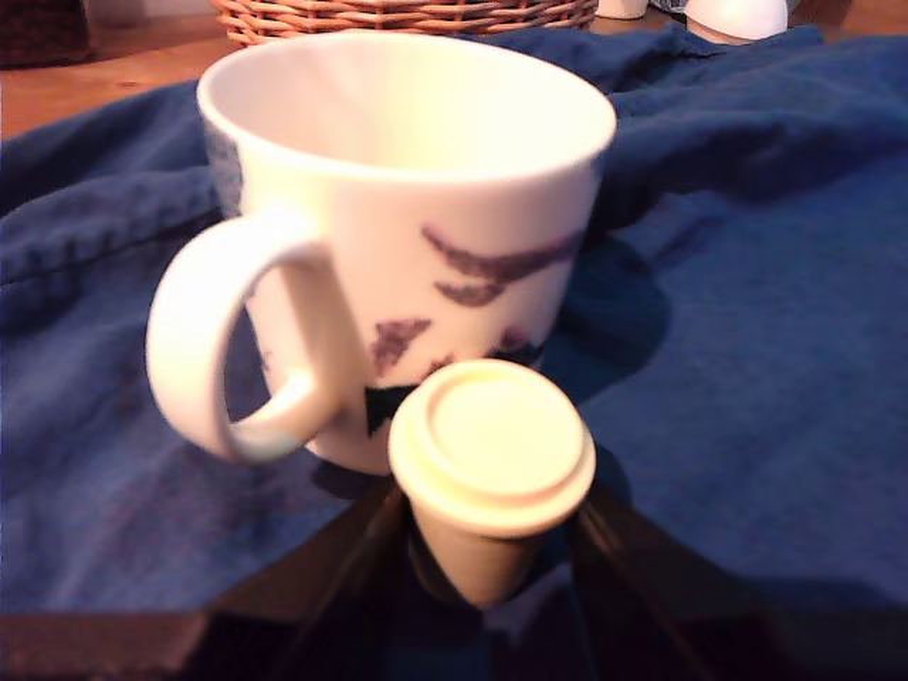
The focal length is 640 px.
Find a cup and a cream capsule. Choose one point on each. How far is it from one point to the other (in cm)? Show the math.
Cup: at (413, 227), depth ≈ 10.4 cm
Cream capsule: at (491, 450), depth ≈ 10.3 cm
Offset in the image plane ≈ 3.8 cm
Depth offset = 10.4 − 10.3 = 0.1 cm
Straight-line distance = √(offset in the image plane² + depth offset²) = √(3.8² + 0.1²) = 3.8 cm
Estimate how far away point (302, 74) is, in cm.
15.0
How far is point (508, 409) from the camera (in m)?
0.110
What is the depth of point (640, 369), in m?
0.186
